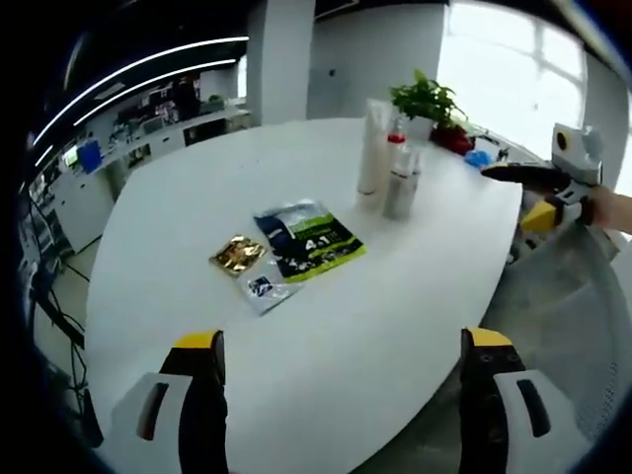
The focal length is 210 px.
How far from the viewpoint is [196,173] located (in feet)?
1.547

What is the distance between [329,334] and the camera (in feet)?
0.631

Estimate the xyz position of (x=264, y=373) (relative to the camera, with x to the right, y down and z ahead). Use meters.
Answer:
(-0.066, 0.118, 0.155)

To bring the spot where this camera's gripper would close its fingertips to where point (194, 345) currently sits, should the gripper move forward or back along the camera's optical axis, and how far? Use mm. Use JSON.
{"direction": "back", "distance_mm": 49}

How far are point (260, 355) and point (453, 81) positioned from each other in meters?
2.656

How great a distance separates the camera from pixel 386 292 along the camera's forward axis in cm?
23.4

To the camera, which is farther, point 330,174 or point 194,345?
point 330,174

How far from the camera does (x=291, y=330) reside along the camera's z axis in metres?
0.192

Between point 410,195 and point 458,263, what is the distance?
13.9 centimetres

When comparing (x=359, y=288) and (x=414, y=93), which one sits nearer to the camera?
(x=359, y=288)

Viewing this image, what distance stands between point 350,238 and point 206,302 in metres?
0.209

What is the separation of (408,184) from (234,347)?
0.319 m

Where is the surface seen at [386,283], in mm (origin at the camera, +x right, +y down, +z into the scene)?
(60, 49, 245)

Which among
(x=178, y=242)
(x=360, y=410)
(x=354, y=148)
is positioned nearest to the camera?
(x=360, y=410)

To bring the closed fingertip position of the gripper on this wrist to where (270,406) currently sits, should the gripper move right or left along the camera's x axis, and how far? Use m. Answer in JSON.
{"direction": "left", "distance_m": 0.054}

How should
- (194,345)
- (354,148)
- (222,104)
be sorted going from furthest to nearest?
(222,104) > (354,148) > (194,345)

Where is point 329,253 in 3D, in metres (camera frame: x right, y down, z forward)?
(-0.009, 0.013, 0.274)

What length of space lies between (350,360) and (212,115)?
3.061m

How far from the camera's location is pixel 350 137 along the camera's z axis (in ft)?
2.530

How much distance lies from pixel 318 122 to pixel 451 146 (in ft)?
2.369

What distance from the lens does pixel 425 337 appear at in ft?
0.629

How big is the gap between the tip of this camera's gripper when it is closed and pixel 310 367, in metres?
0.078

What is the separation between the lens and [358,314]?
0.694 ft

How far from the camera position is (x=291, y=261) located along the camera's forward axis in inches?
10.19

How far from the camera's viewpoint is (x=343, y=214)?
346 millimetres

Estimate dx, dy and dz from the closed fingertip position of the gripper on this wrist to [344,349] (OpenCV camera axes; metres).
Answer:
(0.010, 0.050, 0.057)

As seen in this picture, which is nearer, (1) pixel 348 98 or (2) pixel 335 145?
(2) pixel 335 145
